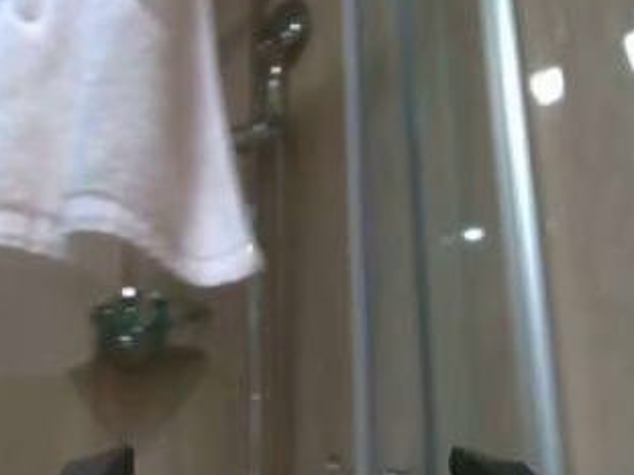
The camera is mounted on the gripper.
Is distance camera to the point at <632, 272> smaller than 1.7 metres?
yes

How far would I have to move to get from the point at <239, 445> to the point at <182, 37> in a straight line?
0.914 metres

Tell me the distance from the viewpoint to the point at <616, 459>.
0.890 metres

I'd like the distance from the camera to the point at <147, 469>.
1.347 metres

